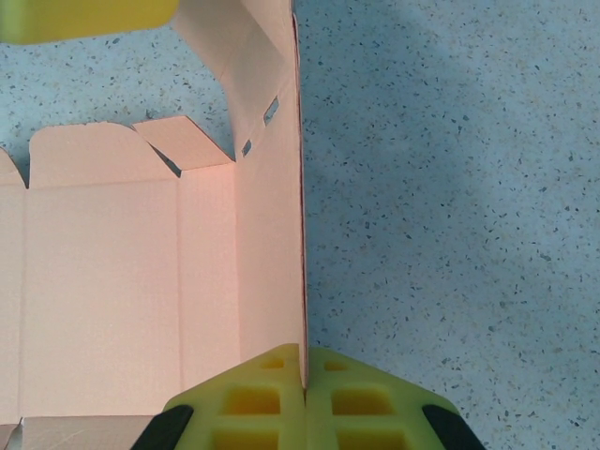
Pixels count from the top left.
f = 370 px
1. In this picture, how far from the camera is the spot at x=322, y=187 in millimetres? Digits only.
247
2. How far do you reckon the spot at x=38, y=347 is from the spot at x=202, y=91 in millimetres? Digits only.
192
3. Depth check: is the spot at x=202, y=91 in front of the spot at x=38, y=347 from the camera's point of view? (Y/N)
N
4. Camera-to-spot at x=369, y=288 range in millimetres? Digits only.
236
